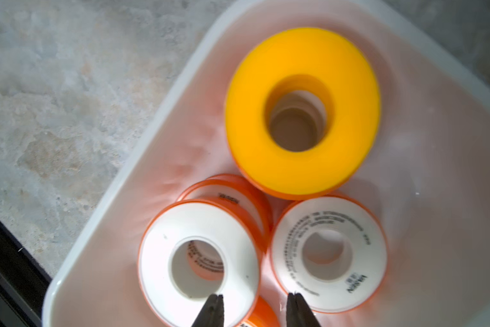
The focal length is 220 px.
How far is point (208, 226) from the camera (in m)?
0.108
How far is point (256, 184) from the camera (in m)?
0.093
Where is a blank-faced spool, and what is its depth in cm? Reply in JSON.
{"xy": [208, 220], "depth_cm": 10.7}
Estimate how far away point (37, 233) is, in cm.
19.0
